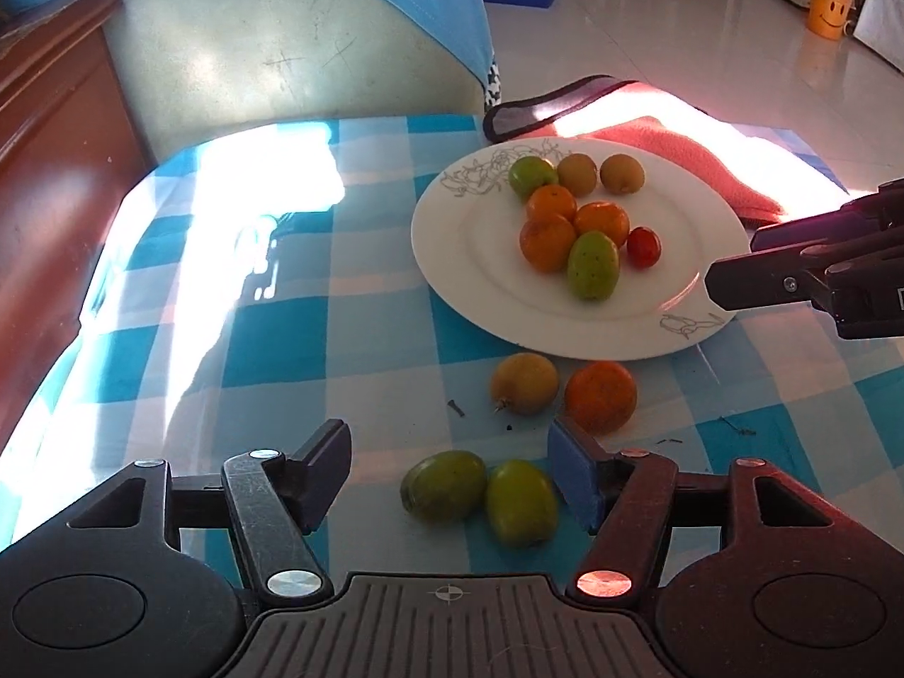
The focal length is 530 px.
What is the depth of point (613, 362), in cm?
22.6
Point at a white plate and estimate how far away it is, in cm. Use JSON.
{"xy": [450, 238], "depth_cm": 30.6}
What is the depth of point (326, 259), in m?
0.314
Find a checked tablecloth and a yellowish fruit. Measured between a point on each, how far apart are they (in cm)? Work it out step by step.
Checked tablecloth: at (280, 380), depth ≈ 25.3 cm
Yellowish fruit: at (524, 383), depth ≈ 22.4 cm
Gap across the image ≈ 11.7 cm
Depth gap = 25.3 - 22.4 = 2.9 cm
Total distance = √(gap across the image² + depth gap²) = √(11.7² + 2.9²) = 12.1 cm
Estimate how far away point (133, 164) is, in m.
0.386
